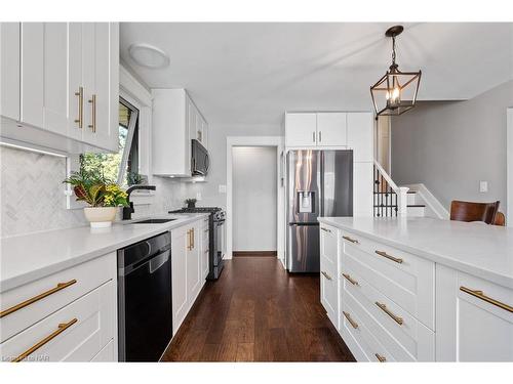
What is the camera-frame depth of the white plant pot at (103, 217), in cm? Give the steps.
Opposite edges: (84, 212), (118, 211)
True size across the view ≈ 21.5 cm
Size in the image = √((118 − 84)² + (212 − 211)²) = 34 px
Focal length ≈ 240 px
Distance = focal length × true size / size in the image = 240 × 21.5 / 34 = 151.8 cm
